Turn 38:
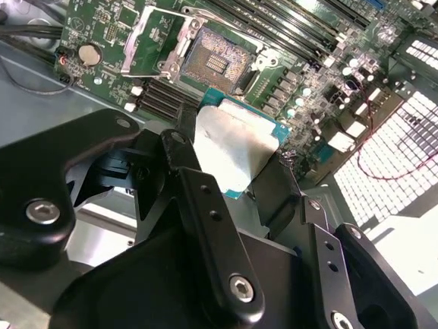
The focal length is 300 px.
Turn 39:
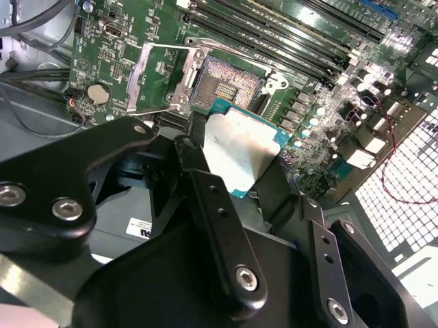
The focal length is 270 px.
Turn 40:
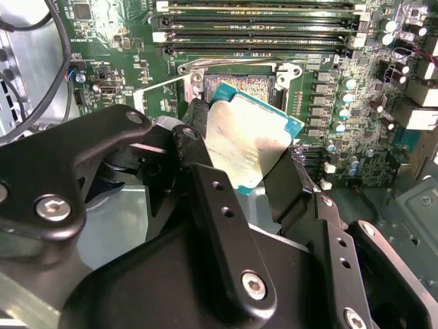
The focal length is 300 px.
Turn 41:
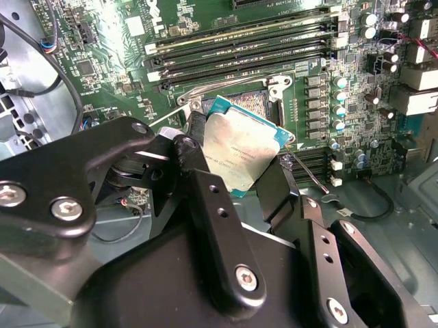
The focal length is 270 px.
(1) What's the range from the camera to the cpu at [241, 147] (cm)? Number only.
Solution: 14.0
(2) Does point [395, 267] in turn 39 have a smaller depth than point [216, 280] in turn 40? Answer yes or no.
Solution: no
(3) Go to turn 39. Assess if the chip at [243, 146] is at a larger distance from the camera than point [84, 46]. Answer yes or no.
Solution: no
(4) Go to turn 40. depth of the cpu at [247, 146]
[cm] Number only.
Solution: 14.4
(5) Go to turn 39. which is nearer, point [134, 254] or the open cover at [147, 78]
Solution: point [134, 254]
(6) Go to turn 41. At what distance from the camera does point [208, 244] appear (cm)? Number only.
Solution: 7.0
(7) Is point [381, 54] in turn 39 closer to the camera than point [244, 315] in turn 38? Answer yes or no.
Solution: no
